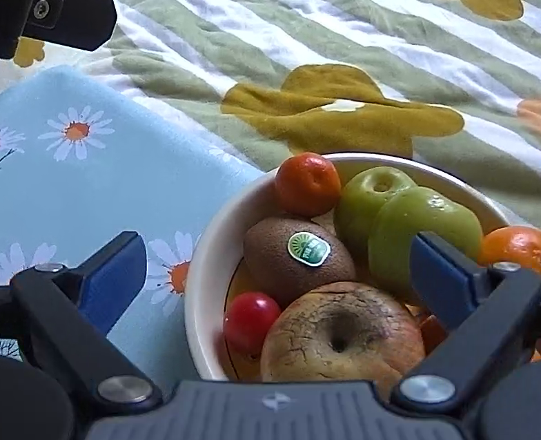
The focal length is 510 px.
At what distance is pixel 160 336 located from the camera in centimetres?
26.9

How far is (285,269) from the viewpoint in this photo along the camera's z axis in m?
0.259

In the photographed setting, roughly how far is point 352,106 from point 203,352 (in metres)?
0.488

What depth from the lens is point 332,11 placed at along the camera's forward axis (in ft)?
2.723

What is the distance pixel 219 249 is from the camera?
0.273m

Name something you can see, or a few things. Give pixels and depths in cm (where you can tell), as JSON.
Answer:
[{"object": "sticker", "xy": [299, 253], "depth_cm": 25.9}, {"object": "cream bowl", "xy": [207, 246], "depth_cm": 26.5}, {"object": "small red fruit", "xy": [250, 319], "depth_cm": 24.4}, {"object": "brownish apple", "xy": [340, 343], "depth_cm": 21.2}, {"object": "orange", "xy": [523, 253]}, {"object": "tangerine", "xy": [307, 184], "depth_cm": 28.1}]

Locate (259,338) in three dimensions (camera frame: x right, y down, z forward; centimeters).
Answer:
(-0.5, 5.7, 24.2)

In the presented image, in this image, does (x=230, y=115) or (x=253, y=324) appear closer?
(x=253, y=324)

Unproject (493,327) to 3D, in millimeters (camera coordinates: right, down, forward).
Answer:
(35, 18, 76)

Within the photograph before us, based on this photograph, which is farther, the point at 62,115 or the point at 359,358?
the point at 62,115

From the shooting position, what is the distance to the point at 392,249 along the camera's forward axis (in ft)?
0.756

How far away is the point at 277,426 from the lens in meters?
0.057

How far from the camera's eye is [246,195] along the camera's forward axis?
0.288m

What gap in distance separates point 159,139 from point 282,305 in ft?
0.528

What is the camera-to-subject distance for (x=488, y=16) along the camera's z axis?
2.765ft

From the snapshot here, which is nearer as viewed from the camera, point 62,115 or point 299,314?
point 299,314

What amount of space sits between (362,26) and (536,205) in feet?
1.390

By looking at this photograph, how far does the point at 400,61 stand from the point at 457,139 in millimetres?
203
